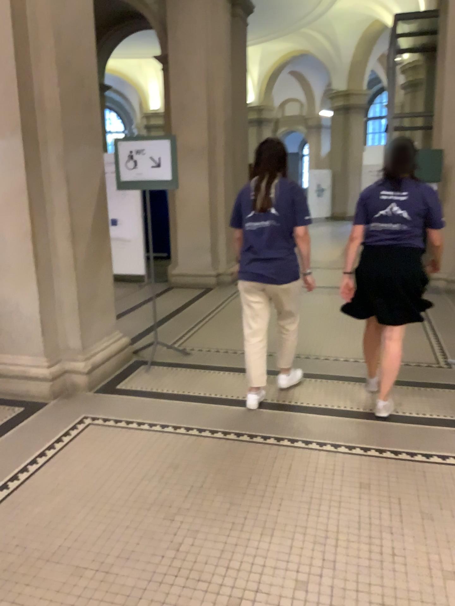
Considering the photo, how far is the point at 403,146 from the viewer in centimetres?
300

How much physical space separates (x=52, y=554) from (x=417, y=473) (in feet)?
5.71

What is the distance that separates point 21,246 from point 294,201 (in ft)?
6.10

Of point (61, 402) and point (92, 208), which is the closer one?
point (61, 402)

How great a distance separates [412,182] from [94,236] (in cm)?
231

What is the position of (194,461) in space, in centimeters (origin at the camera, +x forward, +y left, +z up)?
(272, 17, -88)

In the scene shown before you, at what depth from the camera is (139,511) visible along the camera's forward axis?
231 centimetres

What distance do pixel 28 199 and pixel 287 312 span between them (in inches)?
74.3

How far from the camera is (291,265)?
10.3 feet

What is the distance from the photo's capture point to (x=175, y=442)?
9.63 ft

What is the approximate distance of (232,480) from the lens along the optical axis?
2535 mm

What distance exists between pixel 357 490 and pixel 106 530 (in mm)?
1168

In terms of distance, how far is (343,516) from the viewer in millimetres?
2242

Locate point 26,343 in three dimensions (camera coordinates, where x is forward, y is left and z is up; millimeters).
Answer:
(3625, 1425, -334)

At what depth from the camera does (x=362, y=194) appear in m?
3.13

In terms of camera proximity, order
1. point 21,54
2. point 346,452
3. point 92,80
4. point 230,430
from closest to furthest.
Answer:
point 346,452 < point 230,430 < point 21,54 < point 92,80

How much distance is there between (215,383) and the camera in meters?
3.77

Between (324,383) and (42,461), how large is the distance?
2003mm

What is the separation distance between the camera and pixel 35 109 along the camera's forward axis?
3326 mm

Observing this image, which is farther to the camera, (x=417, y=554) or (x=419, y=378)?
(x=419, y=378)

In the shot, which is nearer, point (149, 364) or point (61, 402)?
point (61, 402)

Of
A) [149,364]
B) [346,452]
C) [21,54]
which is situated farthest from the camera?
[149,364]

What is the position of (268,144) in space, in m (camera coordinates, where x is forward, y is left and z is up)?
(3.23, -0.26, 0.96)
